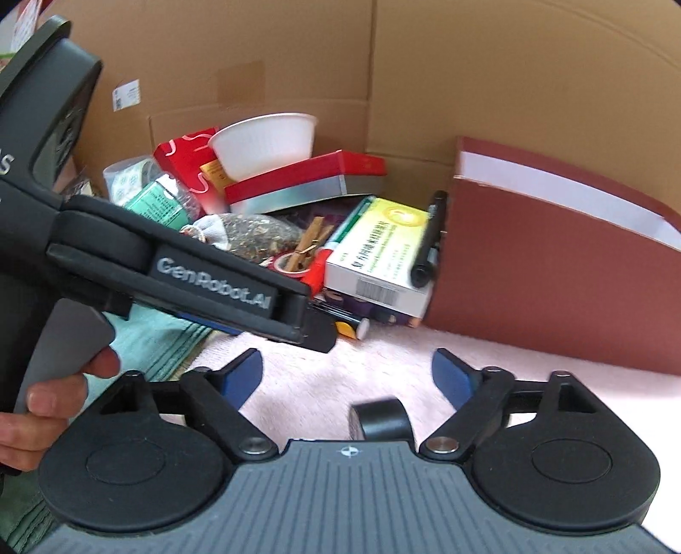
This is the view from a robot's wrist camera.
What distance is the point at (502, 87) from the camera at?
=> 27.3 centimeters
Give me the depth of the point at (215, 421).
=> 6.3 centimeters
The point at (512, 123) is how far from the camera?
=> 29.0 centimeters
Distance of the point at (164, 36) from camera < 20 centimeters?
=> no
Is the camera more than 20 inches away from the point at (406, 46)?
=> no
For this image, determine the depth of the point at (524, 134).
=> 29.2 centimeters
